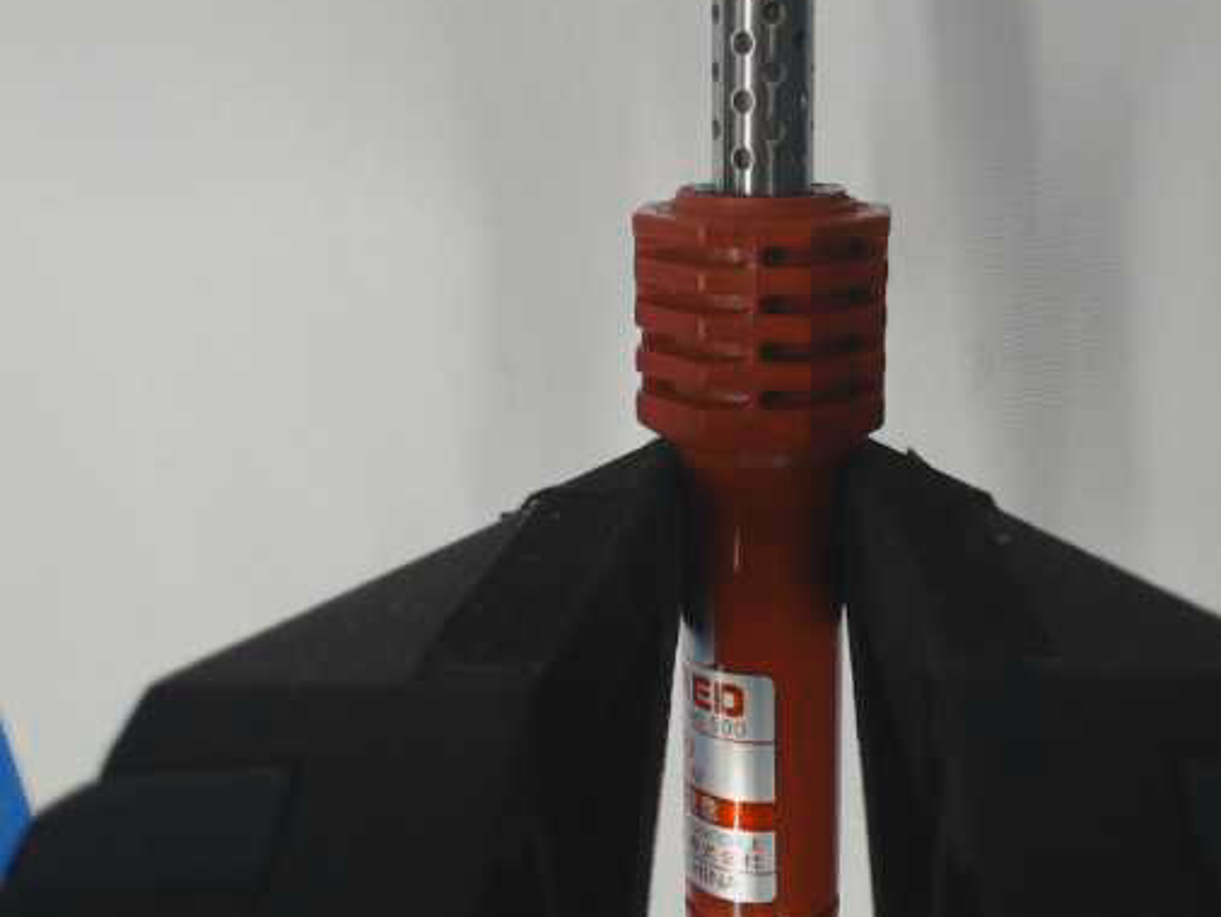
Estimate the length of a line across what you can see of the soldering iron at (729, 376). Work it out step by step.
Physical span ~ 2.4 cm
Opposite edges: (638, 376), (884, 376)
Apparent span = 884 - 638 = 246 px
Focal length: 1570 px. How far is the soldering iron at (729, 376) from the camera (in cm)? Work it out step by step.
Depth = focal length * physical span / apparent span = 1570 * 2.4 / 246 = 15.3 cm
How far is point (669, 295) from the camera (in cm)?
15.1
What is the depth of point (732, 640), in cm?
15.2
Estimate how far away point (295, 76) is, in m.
0.190
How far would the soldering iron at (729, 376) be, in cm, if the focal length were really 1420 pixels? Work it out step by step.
Depth = focal length * physical span / apparent span = 1420 * 2.4 / 246 = 13.9 cm
